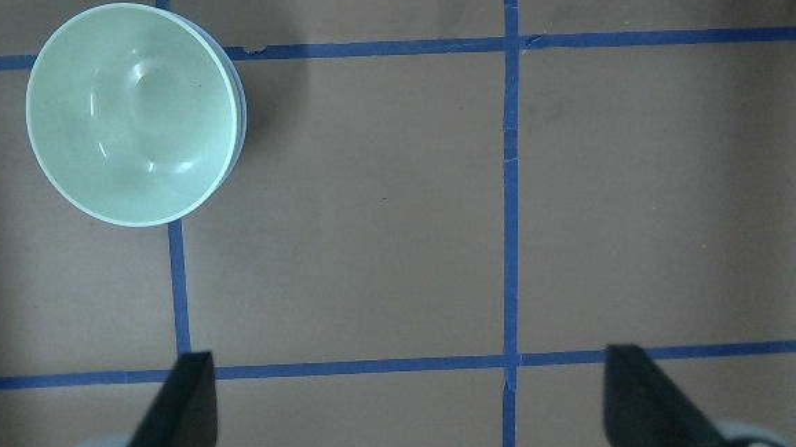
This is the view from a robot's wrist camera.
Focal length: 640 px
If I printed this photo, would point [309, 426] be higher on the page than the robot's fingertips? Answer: no
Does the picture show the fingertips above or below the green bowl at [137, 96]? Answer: below
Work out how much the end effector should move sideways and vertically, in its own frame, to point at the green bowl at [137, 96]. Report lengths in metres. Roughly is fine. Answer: left by 0.17, up by 0.05
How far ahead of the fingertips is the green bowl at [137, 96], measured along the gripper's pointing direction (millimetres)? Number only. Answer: 291
